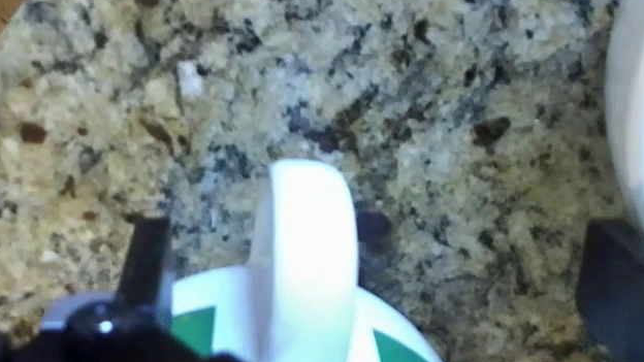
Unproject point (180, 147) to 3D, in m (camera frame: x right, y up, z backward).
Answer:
(-0.041, 0.010, -0.216)

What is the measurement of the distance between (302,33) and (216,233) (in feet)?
0.217

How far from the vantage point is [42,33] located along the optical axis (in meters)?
0.200

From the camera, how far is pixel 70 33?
201mm

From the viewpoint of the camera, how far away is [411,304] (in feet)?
0.796

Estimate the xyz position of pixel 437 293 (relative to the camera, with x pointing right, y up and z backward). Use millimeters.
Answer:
(35, -35, -241)

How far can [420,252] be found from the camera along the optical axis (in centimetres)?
23.5

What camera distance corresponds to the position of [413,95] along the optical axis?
8.47 inches

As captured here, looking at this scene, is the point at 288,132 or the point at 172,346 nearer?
the point at 172,346

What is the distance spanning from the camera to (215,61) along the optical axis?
0.207 meters

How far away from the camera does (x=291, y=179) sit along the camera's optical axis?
0.533ft

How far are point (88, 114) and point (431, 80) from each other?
97mm

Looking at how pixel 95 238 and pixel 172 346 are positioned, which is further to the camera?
pixel 95 238

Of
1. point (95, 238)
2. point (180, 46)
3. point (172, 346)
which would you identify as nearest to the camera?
point (172, 346)

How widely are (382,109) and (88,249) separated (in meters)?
0.098

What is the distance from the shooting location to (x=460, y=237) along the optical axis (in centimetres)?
23.4

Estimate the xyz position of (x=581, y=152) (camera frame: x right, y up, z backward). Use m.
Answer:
(0.073, 0.008, -0.225)

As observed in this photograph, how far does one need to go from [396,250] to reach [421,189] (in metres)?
0.021

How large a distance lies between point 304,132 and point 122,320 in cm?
11.3

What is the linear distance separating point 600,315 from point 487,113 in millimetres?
76

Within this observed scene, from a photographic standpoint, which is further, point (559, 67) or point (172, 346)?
point (559, 67)

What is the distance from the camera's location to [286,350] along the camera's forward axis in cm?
15.1

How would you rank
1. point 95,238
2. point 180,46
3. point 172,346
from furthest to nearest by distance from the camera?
point 95,238
point 180,46
point 172,346
